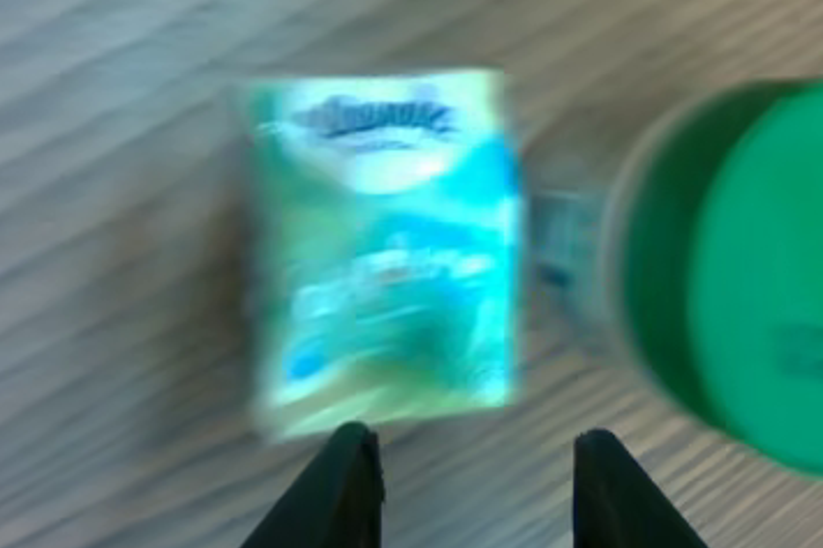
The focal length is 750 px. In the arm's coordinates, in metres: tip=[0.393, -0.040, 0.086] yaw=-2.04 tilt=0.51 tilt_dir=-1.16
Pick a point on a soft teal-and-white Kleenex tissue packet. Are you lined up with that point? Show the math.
Soft teal-and-white Kleenex tissue packet: at (382, 149)
Spot straight below the gripper: (401, 353)
Gap right in the picture ≈ -0.004 m
Gap up in the picture ≈ 0.041 m
Picture right, in the arm's axes = (cos(yaw), sin(yaw)) = (cos(-2.04), sin(-2.04)) = (-0.452, -0.892)
Picture up, in the arm's axes = (-sin(yaw), cos(yaw)) = (0.892, -0.452)
Move = gap right × picture right + gap up × picture up = -0.004 × (-0.452, -0.892) + 0.041 × (0.892, -0.452) = (0.038, -0.015) m
Target = tip + move = (0.393, -0.040) + (0.038, -0.015) = (0.431, -0.055) m
Length of the move = √(0.038² + (-0.015)²) = 0.041 m
Lined up (within 0.02 m)? 0.041 ≥ 0.02, so no
